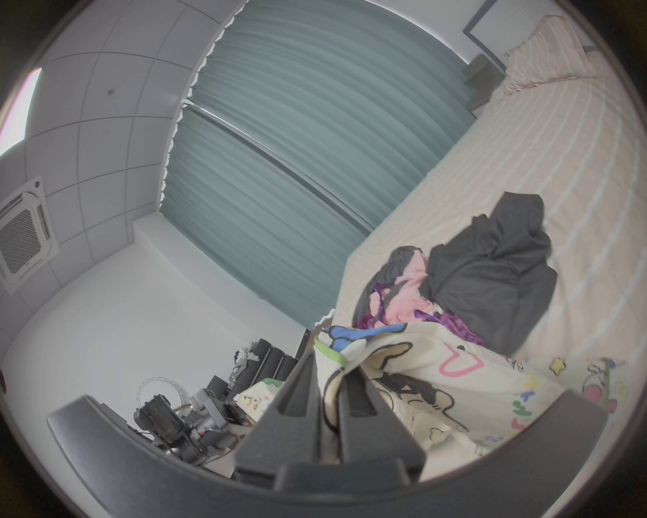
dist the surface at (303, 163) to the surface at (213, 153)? 1.00 m.
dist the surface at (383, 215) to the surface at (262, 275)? 1.51 m.
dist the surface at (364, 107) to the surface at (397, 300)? 1.41 m.
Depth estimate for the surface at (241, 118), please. 1.23 m.
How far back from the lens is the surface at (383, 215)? 1.42 m.
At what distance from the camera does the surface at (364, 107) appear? 1.05 m.
